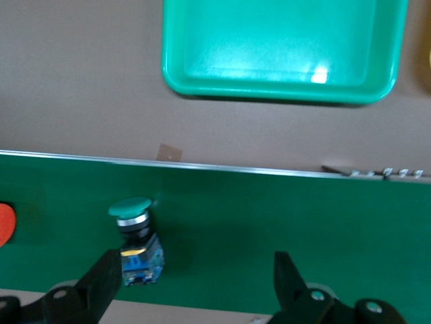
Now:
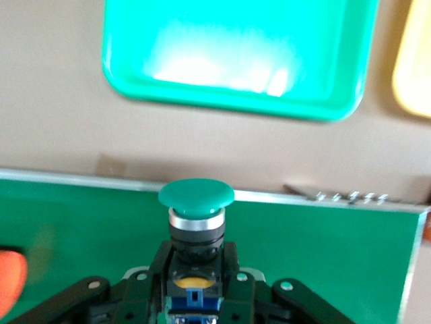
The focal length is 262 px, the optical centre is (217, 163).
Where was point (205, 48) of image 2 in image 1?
[246, 47]
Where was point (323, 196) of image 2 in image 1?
[357, 172]
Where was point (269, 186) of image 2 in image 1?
[308, 168]
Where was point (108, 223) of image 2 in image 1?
[171, 194]
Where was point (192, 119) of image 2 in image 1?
[236, 109]
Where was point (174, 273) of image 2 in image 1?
moved
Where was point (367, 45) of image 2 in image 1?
[400, 30]
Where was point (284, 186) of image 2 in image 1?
[322, 167]
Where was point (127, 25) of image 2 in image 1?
[180, 33]
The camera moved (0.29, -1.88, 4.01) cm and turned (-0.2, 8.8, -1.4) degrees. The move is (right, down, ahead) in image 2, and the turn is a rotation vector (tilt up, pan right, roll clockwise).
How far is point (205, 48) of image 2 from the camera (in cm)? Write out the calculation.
Same point in image 1: (246, 47)
Lens distortion: small
With the camera's turn undone = (246, 47) rotated by (0.2, -8.8, 1.4) degrees = (208, 47)
Disparity in x = 208 - 205 = 3 px, too small to triangulate
Depth by eye ~ 26.3 cm
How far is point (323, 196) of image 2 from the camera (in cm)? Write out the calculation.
Same point in image 1: (357, 172)
Lens distortion: small
With the camera's turn undone = (357, 172) rotated by (0.2, -8.8, 1.4) degrees = (309, 173)
Disparity in y = 173 - 196 = -23 px
Pixels from centre = 173 - 163 = 10 px
Depth = (focal length * move down - pixels from centre * move ahead) / disparity = (262 * (-1.88) - 10 * 4.01) / (-23) = (-492.56 - 40.1) / (-23) = -532.66 / (-23) = 23.2 cm
